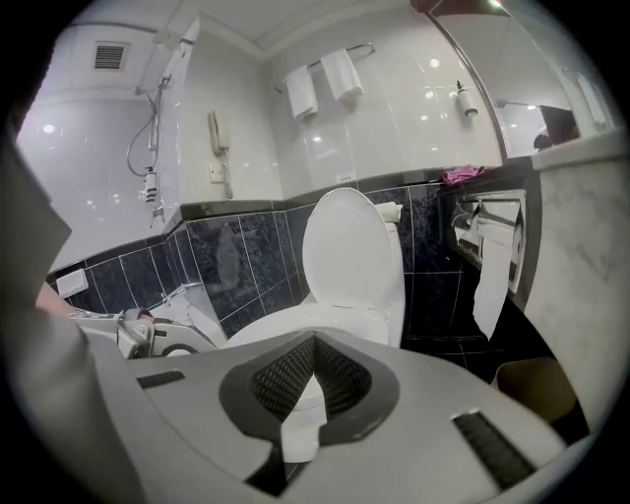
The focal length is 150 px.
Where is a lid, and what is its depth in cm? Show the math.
Location: (346, 256)
Endpoints: (303, 247), (389, 247)
Apparent span = 389 - 303 = 86 px
Actual span ~ 32.7 cm
Distance from the camera = focal length * actual span / apparent span = 150 * 32.7 / 86 = 57.0 cm
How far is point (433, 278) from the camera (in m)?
0.601
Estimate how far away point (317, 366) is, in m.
0.095
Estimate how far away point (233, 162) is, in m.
0.570
